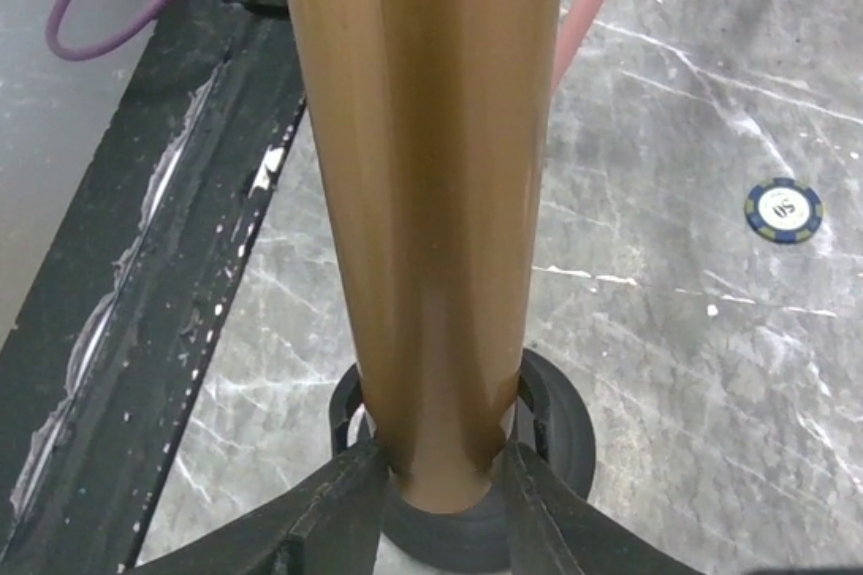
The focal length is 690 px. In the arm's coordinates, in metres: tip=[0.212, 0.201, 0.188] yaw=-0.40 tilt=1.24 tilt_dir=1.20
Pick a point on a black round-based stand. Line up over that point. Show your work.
Black round-based stand: at (456, 544)
Going straight down, the gripper lands at: (435, 461)
Error right in the picture ≈ -0.013 m (measured in the arm's xy plane; from this camera angle, the point appears right of the landing spot)
Error up in the picture ≈ 0.005 m (measured in the arm's xy plane; from this camera angle, the point appears below the landing spot)
Picture right, in the arm's axes = (cos(yaw), sin(yaw)) = (cos(-0.40), sin(-0.40)) = (0.921, -0.389)
Picture up, in the arm's axes = (-sin(yaw), cos(yaw)) = (0.389, 0.921)
Move = error right × picture right + error up × picture up = -0.013 × (0.921, -0.389) + 0.005 × (0.389, 0.921) = (-0.010, 0.010) m
Target = tip + move = (0.212, 0.201) + (-0.010, 0.010) = (0.202, 0.211) m
Distance to move = √((-0.010)² + 0.010²) = 0.014 m
Already lined up (within 0.02 m)? 0.014 < 0.02, so yes
